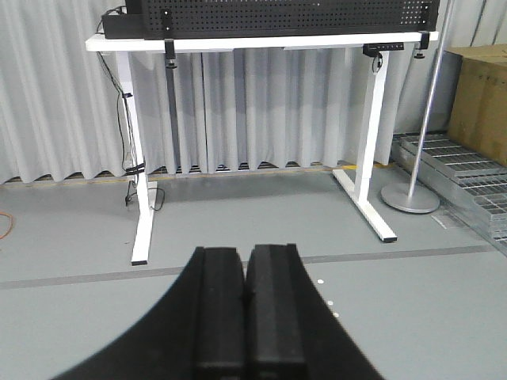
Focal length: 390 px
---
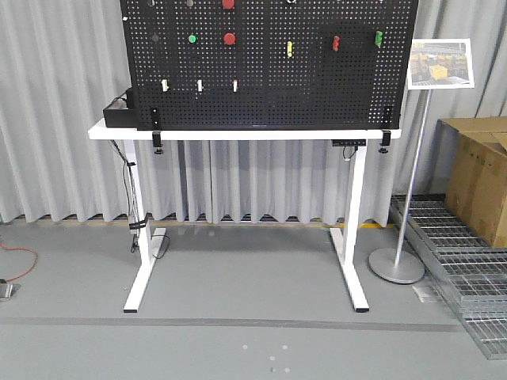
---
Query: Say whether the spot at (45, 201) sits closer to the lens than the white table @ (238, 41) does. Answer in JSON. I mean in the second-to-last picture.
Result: {"value": false}
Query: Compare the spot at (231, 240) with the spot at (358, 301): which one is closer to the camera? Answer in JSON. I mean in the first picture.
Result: {"value": "spot at (358, 301)"}
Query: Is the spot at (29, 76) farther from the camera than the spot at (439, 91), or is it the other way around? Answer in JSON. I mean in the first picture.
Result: {"value": "spot at (439, 91)"}
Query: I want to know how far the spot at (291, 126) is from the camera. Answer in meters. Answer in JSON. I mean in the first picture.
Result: {"value_m": 2.2}
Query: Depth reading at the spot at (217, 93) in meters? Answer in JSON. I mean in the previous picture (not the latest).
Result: {"value_m": 2.0}
